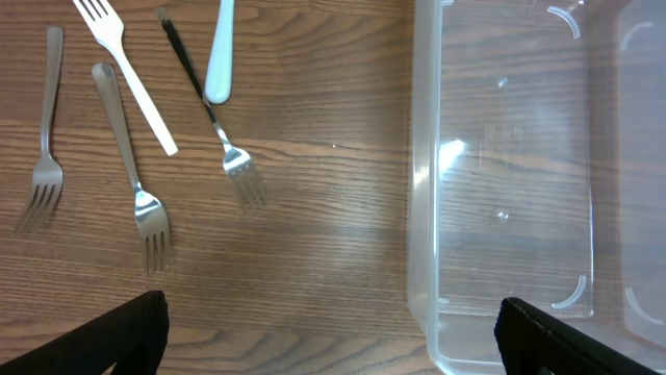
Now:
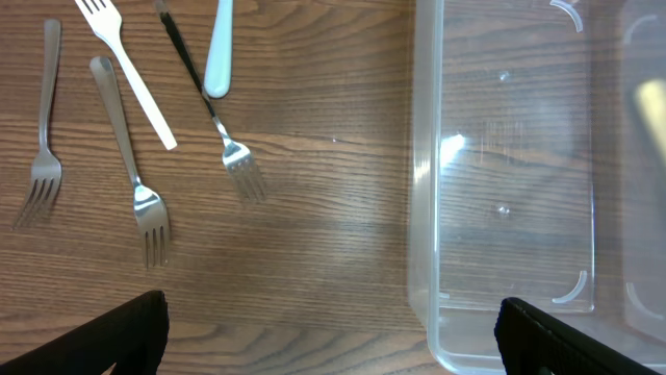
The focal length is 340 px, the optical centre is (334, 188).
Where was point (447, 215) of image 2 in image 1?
[447, 220]
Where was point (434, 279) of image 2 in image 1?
[433, 283]
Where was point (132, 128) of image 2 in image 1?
[133, 134]
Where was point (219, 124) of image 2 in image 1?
[219, 130]
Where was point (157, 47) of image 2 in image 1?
[159, 54]
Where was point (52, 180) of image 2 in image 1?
[53, 186]
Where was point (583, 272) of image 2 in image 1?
[582, 277]
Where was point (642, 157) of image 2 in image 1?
[640, 163]
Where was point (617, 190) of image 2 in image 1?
[615, 195]
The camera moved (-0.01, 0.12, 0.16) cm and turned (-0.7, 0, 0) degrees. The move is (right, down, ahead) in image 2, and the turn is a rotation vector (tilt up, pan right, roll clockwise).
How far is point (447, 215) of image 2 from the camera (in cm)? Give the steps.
Same point in image 1: (447, 220)
Lens distortion: small
Corrected for the turn = (447, 220) rotated by (0.7, 0, 0) degrees = (447, 216)
Shift in y = 216 − 215 = 1 px, too small to triangulate
Estimated depth ≈ 29.0 cm
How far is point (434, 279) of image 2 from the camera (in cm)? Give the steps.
Same point in image 1: (433, 283)
Lens distortion: small
Corrected for the turn = (433, 283) rotated by (0.7, 0, 0) degrees = (433, 279)
Shift in x = 433 − 434 = -1 px, too small to triangulate
Estimated depth ≈ 19.7 cm
